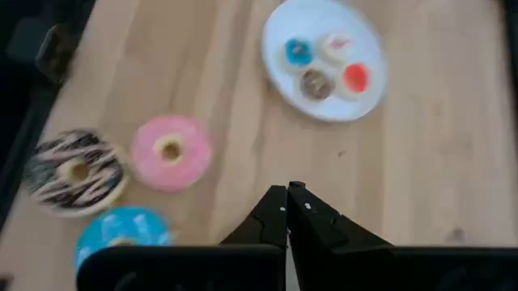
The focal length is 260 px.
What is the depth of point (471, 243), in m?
0.41
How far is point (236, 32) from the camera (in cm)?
35.8
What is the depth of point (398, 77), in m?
0.43
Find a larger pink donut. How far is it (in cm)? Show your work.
Position in the image: (170, 170)
Endpoints: (131, 153), (210, 153)
Size in the image = 210 - 131 = 79 px
Physical size ≈ 8.1 cm
Distance from the camera = focal length · physical size / size in the image = 260 · 8.1 / 79 = 26.7 cm
